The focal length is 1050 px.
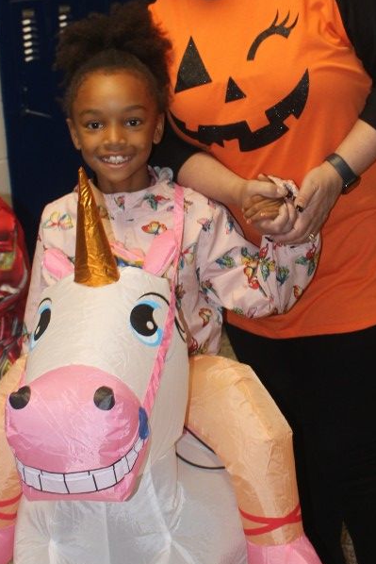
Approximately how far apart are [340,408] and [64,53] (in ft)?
2.36

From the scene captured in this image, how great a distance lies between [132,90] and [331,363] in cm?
54

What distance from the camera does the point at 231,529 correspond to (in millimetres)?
1566

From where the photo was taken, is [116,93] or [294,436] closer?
[116,93]

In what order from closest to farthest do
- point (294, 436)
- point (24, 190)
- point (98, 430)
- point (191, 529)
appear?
point (98, 430) → point (191, 529) → point (294, 436) → point (24, 190)

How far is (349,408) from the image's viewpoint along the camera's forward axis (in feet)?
5.56

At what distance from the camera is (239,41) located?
161 centimetres

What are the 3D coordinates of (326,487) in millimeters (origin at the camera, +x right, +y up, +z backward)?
(241, -356, -1818)

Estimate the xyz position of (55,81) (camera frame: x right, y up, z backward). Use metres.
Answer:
(-0.50, 0.75, -3.94)

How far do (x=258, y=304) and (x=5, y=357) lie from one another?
1025mm

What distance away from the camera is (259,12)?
1.60 metres

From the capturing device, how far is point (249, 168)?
1668 millimetres

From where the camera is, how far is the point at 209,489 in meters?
1.56

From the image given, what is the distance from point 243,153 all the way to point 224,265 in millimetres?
187

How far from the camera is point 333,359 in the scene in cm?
169

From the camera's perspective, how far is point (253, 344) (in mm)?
1818

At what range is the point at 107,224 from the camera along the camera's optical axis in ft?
5.30

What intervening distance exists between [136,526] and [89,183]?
0.49 m

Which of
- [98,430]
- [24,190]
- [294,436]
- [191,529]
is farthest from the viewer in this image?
[24,190]

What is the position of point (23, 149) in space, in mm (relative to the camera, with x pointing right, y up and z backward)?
(-609, 490, -3883)

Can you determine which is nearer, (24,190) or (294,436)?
(294,436)

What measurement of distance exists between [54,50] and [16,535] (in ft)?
9.30

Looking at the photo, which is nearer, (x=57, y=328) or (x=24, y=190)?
(x=57, y=328)
